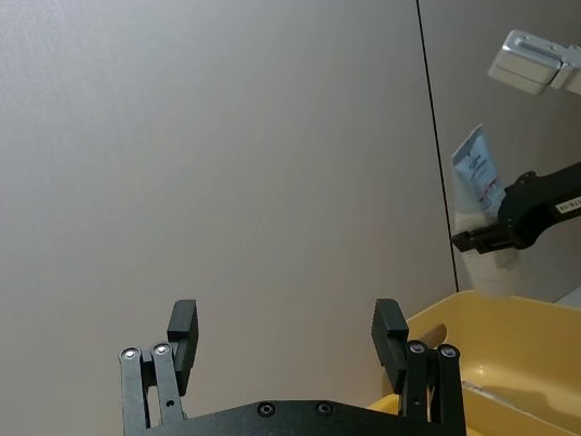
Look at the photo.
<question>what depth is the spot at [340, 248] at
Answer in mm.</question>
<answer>~511 mm.</answer>
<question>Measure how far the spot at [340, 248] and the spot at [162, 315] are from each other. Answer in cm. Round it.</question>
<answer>~22 cm.</answer>
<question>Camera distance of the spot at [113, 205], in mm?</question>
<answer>~374 mm.</answer>
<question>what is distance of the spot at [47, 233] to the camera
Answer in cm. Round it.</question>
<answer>~35 cm.</answer>
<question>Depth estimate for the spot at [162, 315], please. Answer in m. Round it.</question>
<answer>~0.40 m.</answer>
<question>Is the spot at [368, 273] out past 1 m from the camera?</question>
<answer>No.</answer>
